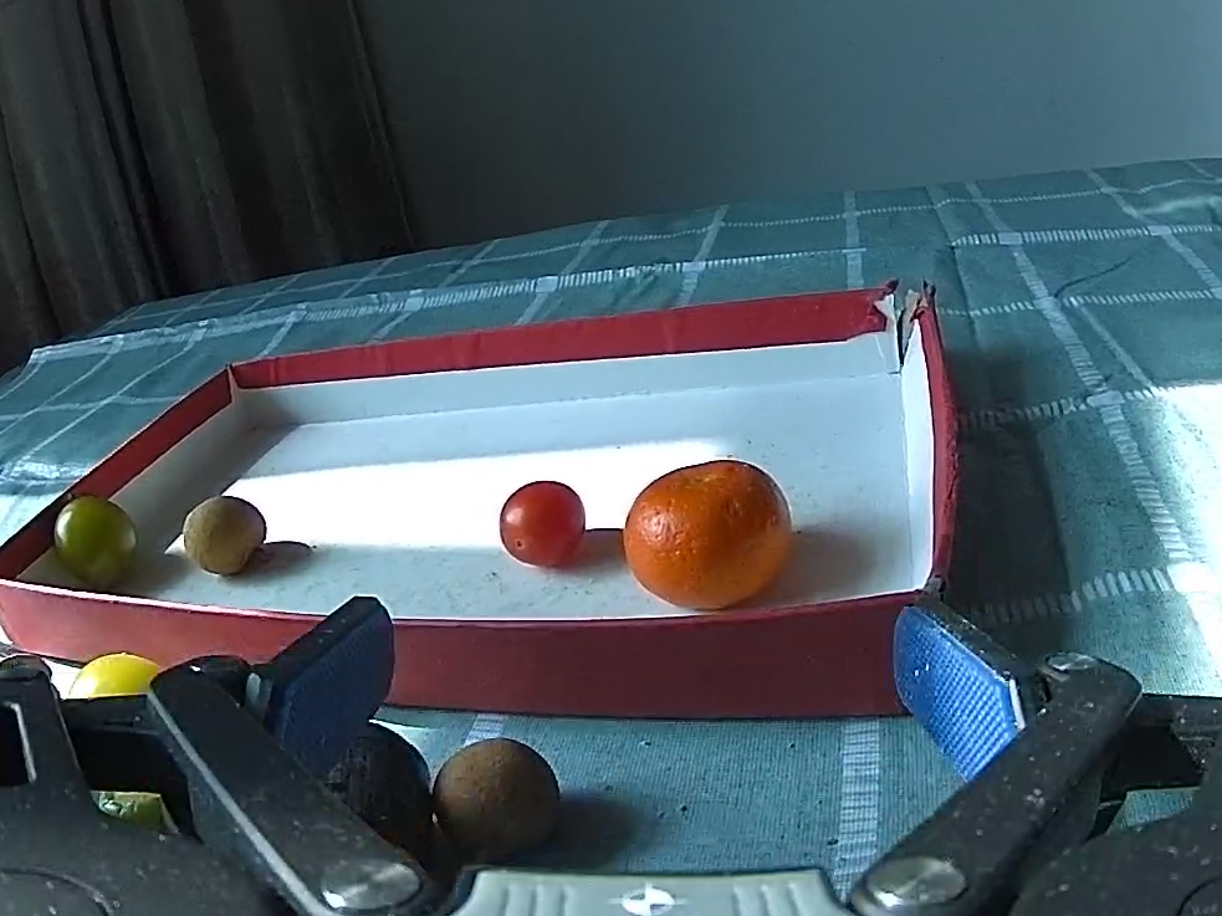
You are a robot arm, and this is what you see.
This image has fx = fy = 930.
the cherry tomato near column 541, row 516 depth estimate:
27.6 cm
the cherry tomato near column 541, row 516 width estimate:
2.6 cm
est. distance the green tomato near column 92, row 533 to the cherry tomato near column 541, row 516:
17.6 cm
